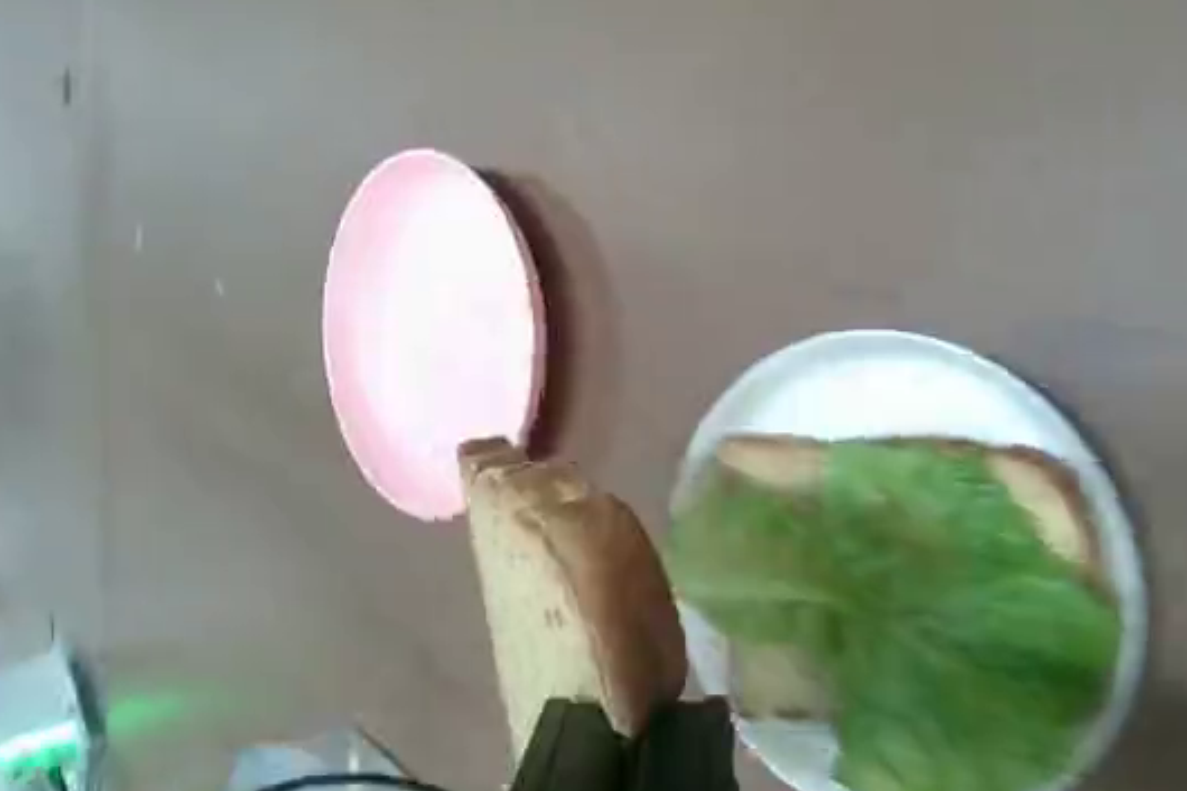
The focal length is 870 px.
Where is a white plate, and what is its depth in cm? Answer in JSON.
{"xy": [847, 384], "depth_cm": 32.9}
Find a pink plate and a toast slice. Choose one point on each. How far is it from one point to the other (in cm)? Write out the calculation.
Pink plate: pixel (433, 321), depth ≈ 49.7 cm
Toast slice: pixel (778, 684), depth ≈ 34.2 cm
Gap across the image ≈ 25.0 cm
Depth gap = 49.7 - 34.2 = 15.5 cm
Total distance = √(gap across the image² + depth gap²) = √(25.0² + 15.5²) = 29.4 cm
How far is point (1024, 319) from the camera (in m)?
0.291
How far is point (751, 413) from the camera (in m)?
0.350
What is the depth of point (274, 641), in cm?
68.7
